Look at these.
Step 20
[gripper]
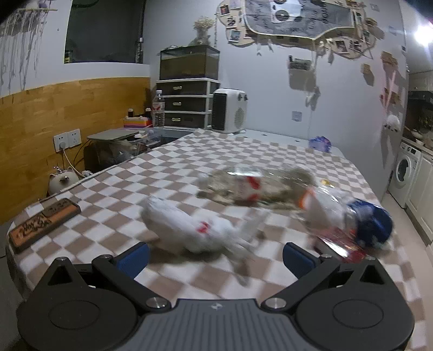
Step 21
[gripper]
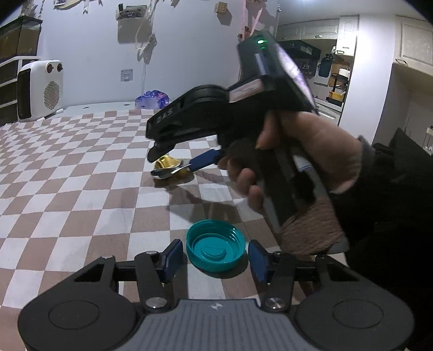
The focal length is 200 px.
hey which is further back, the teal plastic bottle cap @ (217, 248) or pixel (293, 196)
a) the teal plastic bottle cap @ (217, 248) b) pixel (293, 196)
a

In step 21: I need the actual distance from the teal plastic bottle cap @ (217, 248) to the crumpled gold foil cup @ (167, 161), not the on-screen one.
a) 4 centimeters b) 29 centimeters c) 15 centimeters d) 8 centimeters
c

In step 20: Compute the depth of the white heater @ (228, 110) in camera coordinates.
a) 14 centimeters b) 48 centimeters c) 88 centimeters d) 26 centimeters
c

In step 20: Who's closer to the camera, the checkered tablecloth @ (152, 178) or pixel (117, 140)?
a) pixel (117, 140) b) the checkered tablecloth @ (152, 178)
b

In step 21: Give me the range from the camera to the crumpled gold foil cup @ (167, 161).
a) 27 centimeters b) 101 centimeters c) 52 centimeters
a

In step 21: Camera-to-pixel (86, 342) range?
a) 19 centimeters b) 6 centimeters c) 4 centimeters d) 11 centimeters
c

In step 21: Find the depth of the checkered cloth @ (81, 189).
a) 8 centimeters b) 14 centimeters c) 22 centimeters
c

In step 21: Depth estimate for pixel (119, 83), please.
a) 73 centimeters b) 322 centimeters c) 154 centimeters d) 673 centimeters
a

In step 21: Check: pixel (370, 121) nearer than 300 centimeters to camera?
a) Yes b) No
a

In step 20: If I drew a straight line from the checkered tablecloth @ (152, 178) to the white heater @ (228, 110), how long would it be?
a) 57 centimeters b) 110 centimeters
a

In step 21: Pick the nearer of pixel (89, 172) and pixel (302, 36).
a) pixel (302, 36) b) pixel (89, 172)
b

